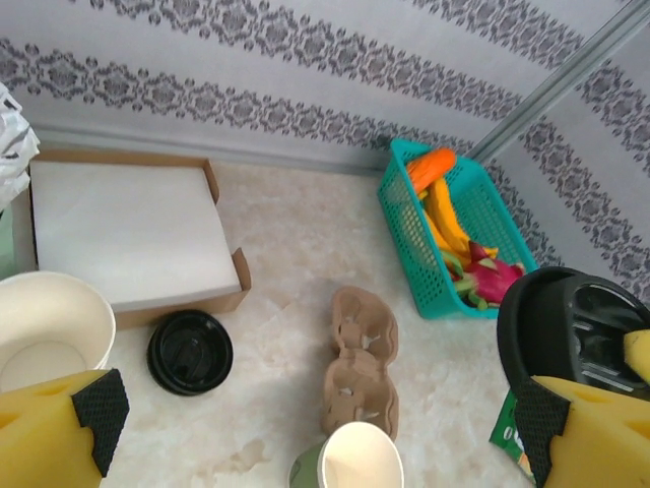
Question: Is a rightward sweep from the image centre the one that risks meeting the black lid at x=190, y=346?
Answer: no

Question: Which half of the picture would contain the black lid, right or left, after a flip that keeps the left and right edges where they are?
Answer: left

